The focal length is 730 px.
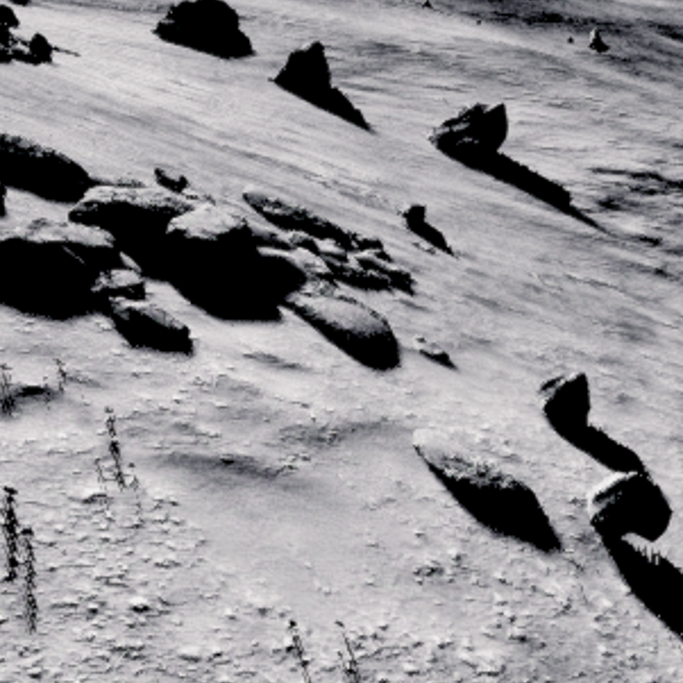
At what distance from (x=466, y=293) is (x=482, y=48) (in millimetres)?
48722

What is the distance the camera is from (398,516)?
517cm

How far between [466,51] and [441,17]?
71.1ft

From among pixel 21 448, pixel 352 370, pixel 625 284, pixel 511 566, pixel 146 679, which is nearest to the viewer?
pixel 146 679

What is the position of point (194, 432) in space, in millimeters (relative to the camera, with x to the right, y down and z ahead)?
(-1037, 643, 5141)

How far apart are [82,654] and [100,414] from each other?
6.62ft

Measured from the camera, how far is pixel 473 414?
7.56m

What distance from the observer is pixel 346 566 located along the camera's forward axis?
445 centimetres

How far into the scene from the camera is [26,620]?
3.25m

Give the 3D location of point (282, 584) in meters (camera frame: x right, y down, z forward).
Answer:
(-0.33, 1.37, 4.09)

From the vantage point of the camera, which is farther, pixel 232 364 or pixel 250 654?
pixel 232 364

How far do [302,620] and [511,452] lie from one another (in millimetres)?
3586

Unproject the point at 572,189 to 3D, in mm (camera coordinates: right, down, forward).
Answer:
(8812, -5763, 27479)

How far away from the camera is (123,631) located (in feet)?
11.1

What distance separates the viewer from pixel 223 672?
11.2 feet

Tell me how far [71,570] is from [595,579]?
3840mm

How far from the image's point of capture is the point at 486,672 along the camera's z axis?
13.5 ft

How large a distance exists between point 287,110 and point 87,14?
21760 millimetres

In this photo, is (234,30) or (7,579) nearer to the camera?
(7,579)

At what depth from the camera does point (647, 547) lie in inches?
249

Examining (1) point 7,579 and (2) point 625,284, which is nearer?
(1) point 7,579

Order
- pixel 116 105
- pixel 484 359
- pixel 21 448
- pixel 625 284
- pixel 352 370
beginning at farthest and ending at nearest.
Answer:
1. pixel 625 284
2. pixel 116 105
3. pixel 484 359
4. pixel 352 370
5. pixel 21 448

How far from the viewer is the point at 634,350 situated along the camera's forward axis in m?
13.3
